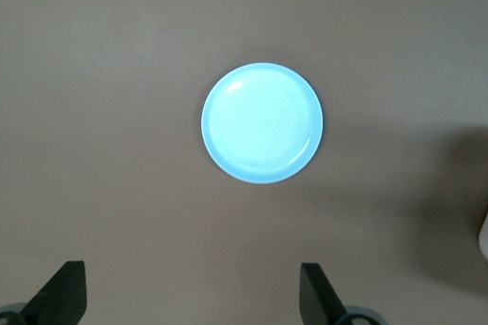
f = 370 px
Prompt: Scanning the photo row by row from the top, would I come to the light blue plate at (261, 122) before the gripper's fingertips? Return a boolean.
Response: True

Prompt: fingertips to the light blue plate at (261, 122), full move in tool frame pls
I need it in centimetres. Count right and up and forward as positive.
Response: (+8.2, +6.3, +41.7)

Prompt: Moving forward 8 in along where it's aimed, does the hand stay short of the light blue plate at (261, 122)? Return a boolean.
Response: True

